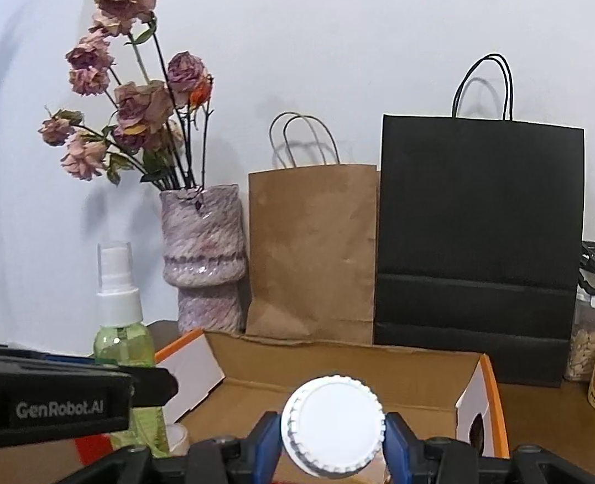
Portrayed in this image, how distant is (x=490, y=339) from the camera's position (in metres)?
0.460

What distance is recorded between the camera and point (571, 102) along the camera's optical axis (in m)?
0.483

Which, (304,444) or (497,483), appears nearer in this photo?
(497,483)

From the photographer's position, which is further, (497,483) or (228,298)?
(228,298)

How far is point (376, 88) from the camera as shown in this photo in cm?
59.0

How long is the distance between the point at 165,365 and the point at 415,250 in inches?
12.59

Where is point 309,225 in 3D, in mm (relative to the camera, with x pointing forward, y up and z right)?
(592, 23, 17)

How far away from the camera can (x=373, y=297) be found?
554mm

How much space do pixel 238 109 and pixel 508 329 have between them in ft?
1.770

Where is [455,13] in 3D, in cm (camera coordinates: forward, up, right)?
(52.7, 36.3, 22.5)

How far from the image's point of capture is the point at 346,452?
12.3 cm

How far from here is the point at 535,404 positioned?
392 mm

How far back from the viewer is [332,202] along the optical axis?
0.577 metres

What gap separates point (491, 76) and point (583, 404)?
1.536ft

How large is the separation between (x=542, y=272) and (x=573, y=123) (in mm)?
251

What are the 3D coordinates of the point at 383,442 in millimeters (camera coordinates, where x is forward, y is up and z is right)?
(127, -68, 29)

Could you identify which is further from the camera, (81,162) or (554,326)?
(81,162)

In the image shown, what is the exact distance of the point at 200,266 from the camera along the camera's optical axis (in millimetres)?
601

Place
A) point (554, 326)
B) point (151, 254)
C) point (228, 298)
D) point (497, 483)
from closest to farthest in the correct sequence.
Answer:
point (497, 483), point (554, 326), point (228, 298), point (151, 254)

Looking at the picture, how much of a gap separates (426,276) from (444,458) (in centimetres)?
42.8

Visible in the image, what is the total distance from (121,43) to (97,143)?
1.138ft

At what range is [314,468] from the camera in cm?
12.1

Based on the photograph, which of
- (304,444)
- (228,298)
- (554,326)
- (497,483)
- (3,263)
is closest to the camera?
(497,483)
